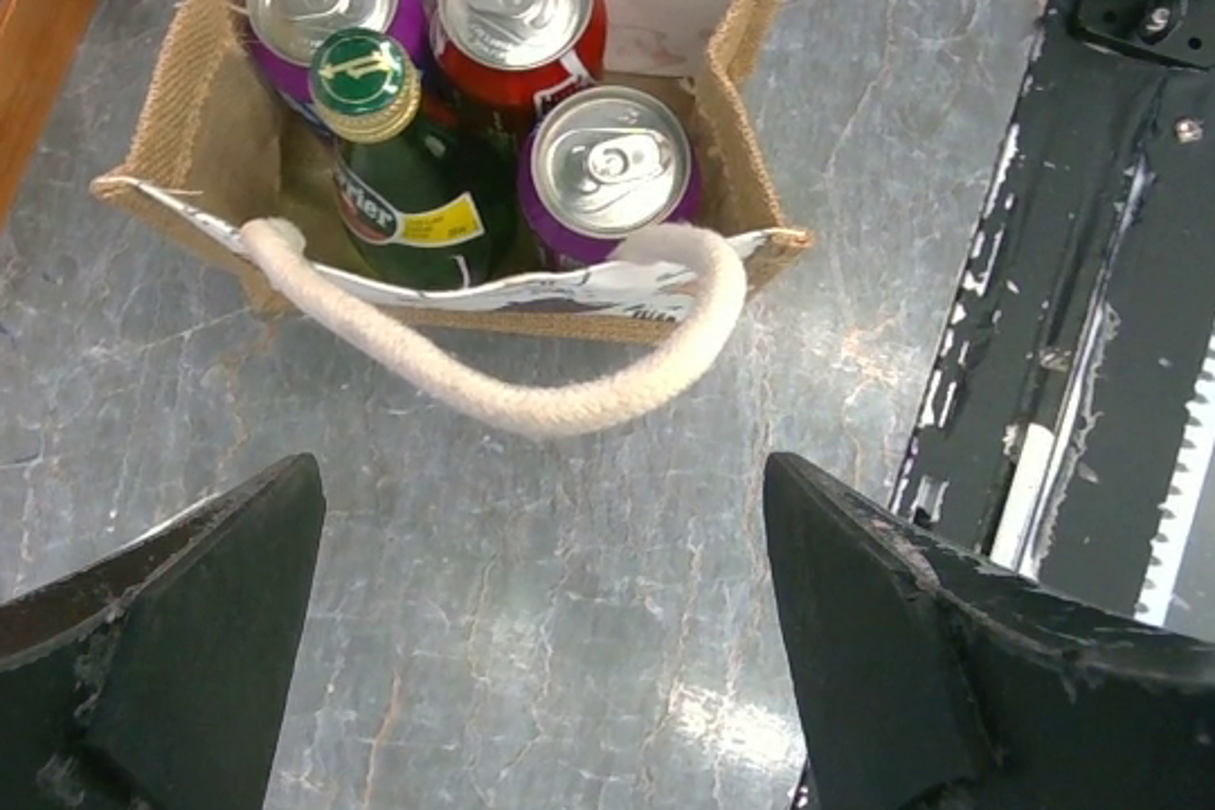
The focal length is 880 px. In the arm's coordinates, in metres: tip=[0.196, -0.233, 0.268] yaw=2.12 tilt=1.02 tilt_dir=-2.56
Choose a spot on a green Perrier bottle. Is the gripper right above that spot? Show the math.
Green Perrier bottle: pixel (426, 192)
Spot straight below the gripper: (576, 475)
Gap right in the image ≈ -0.043 m
Gap up in the image ≈ 0.089 m
Image right, in the arm's axes = (cos(yaw), sin(yaw)) = (cos(2.12), sin(2.12)) = (-0.522, 0.853)
Image up, in the arm's axes = (-sin(yaw), cos(yaw)) = (-0.853, -0.522)
Move = gap right * image right + gap up * image up = -0.043 * (-0.522, 0.853) + 0.089 * (-0.853, -0.522) = (-0.053, -0.083) m
Target = tip + move = (0.196, -0.233) + (-0.053, -0.083) = (0.143, -0.316) m
Distance to move = sqrt((-0.053)^2 + (-0.083)^2) = 0.098 m
Lined up (within 0.02 m)? 0.098 >= 0.02, so no
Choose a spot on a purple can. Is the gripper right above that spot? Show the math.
Purple can: pixel (610, 163)
Spot straight below the gripper: (576, 475)
Gap right in the image ≈ 0.016 m
Gap up in the image ≈ 0.104 m
Image right, in the arm's axes = (cos(yaw), sin(yaw)) = (cos(2.12), sin(2.12)) = (-0.522, 0.853)
Image up, in the arm's axes = (-sin(yaw), cos(yaw)) = (-0.853, -0.522)
Move = gap right * image right + gap up * image up = 0.016 * (-0.522, 0.853) + 0.104 * (-0.853, -0.522) = (-0.097, -0.041) m
Target = tip + move = (0.196, -0.233) + (-0.097, -0.041) = (0.099, -0.274) m
Distance to move = sqrt((-0.097)^2 + (-0.041)^2) = 0.105 m
Lined up (within 0.02 m)? 0.105 >= 0.02, so no
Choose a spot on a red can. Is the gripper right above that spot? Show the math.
Red can: pixel (520, 16)
Spot straight below the gripper: (576, 475)
Gap right in the image ≈ -0.014 m
Gap up in the image ≈ 0.157 m
Image right, in the arm's axes = (cos(yaw), sin(yaw)) = (cos(2.12), sin(2.12)) = (-0.522, 0.853)
Image up, in the arm's axes = (-sin(yaw), cos(yaw)) = (-0.853, -0.522)
Move = gap right * image right + gap up * image up = -0.014 * (-0.522, 0.853) + 0.157 * (-0.853, -0.522) = (-0.127, -0.094) m
Target = tip + move = (0.196, -0.233) + (-0.127, -0.094) = (0.069, -0.327) m
Distance to move = sqrt((-0.127)^2 + (-0.094)^2) = 0.158 m
Lined up (within 0.02 m)? 0.158 >= 0.02, so no
